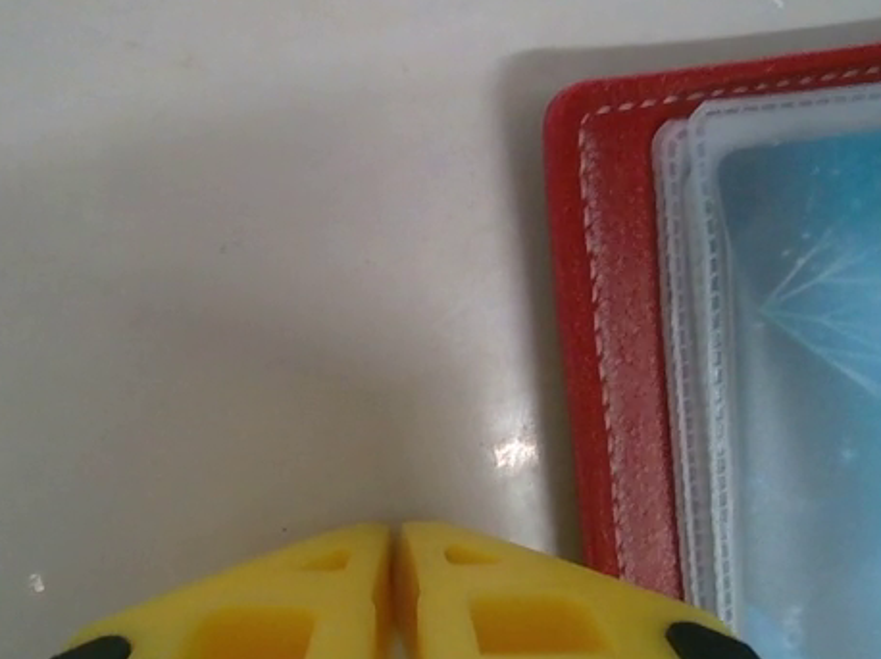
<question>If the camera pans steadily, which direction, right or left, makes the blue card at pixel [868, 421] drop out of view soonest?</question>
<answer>Left</answer>
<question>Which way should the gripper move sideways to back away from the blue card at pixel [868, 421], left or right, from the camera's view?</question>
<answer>Left</answer>
